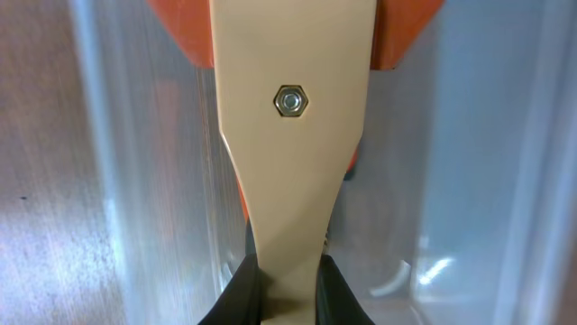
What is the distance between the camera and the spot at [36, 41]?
The spot at [36, 41] is at a depth of 0.200 metres.
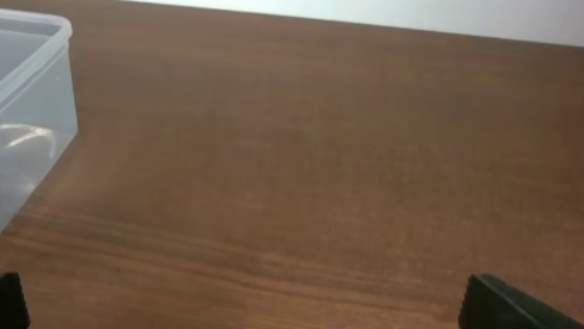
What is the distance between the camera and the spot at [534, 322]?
The spot at [534, 322] is at a depth of 0.079 metres.
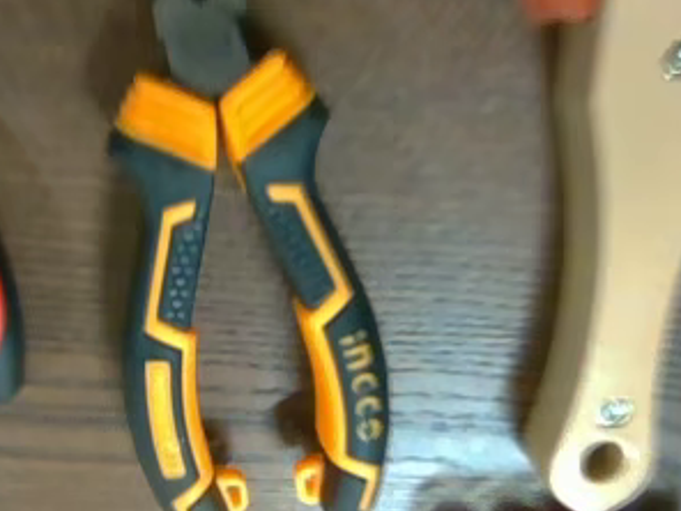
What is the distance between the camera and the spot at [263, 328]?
The spot at [263, 328] is at a depth of 0.172 metres.
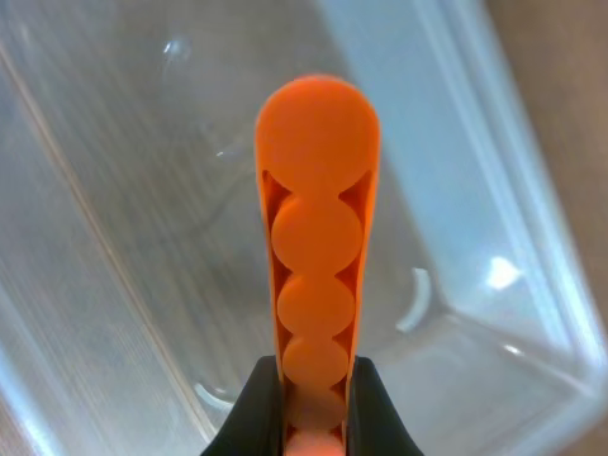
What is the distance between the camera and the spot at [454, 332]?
The spot at [454, 332] is at a depth of 0.255 metres.
